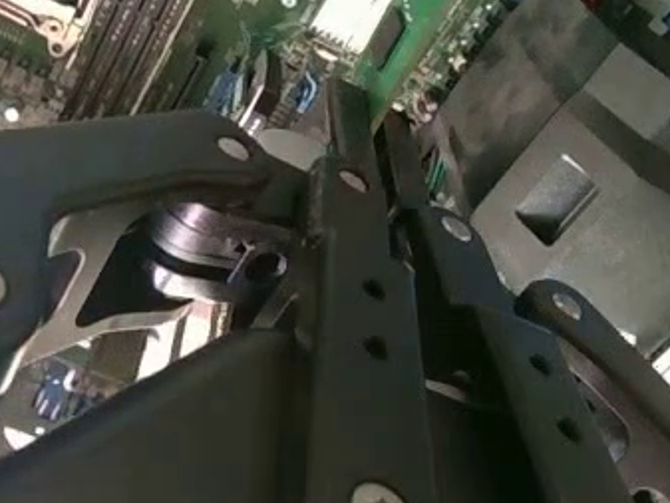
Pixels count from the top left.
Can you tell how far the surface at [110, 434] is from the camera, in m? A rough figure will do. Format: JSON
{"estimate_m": 0.07}

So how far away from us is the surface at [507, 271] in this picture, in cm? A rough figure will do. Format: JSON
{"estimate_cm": 32}

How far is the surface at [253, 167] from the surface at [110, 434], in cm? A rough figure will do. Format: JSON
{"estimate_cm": 5}

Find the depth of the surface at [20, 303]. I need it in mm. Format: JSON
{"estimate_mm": 75}

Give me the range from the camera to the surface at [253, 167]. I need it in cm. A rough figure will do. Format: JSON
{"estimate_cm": 12}

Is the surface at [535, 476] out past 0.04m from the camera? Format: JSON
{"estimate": true}

